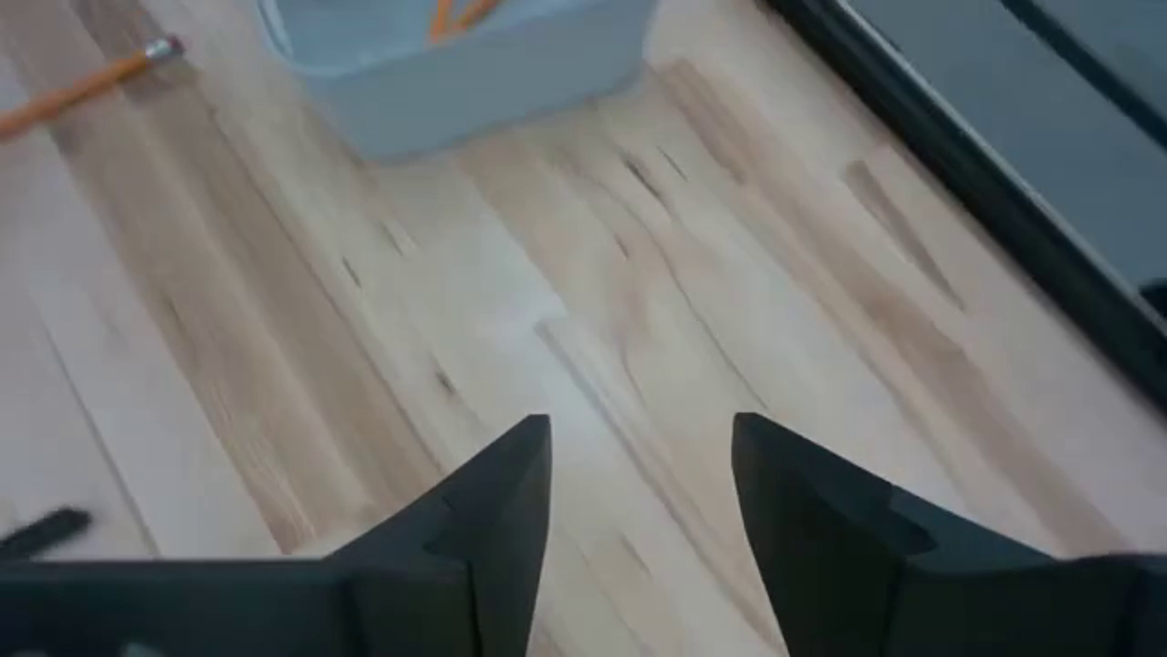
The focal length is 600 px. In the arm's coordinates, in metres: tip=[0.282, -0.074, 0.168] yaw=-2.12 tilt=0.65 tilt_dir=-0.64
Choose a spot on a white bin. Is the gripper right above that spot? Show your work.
White bin: pixel (407, 93)
Going straight down, the gripper lands at: (583, 480)
Offset right in the picture ≈ -0.087 m
Offset up in the picture ≈ 0.174 m
Picture right, in the arm's axes = (cos(yaw), sin(yaw)) = (cos(-2.12), sin(-2.12)) = (-0.522, -0.853)
Picture up, in the arm's axes = (-sin(yaw), cos(yaw)) = (0.853, -0.522)
Move = offset right * picture right + offset up * picture up = -0.087 * (-0.522, -0.853) + 0.174 * (0.853, -0.522) = (0.194, -0.017) m
Target = tip + move = (0.282, -0.074) + (0.194, -0.017) = (0.476, -0.091) m
Length of the move = sqrt(0.194^2 + (-0.017)^2) = 0.195 m
Lined up (within 0.02 m)? 0.195 >= 0.02, so no
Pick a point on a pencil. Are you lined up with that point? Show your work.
Pencil: pixel (42, 108)
Going straight down, the gripper lands at: (583, 480)
Offset right in the picture ≈ -0.298 m
Offset up in the picture ≈ 0.198 m
Picture right, in the arm's axes = (cos(yaw), sin(yaw)) = (cos(-2.12), sin(-2.12)) = (-0.522, -0.853)
Picture up, in the arm's axes = (-sin(yaw), cos(yaw)) = (0.853, -0.522)
Move = offset right * picture right + offset up * picture up = -0.298 * (-0.522, -0.853) + 0.198 * (0.853, -0.522) = (0.324, 0.151) m
Target = tip + move = (0.282, -0.074) + (0.324, 0.151) = (0.606, 0.077) m
Length of the move = sqrt(0.324^2 + 0.151^2) = 0.357 m
Lined up (within 0.02 m)? 0.357 >= 0.02, so no
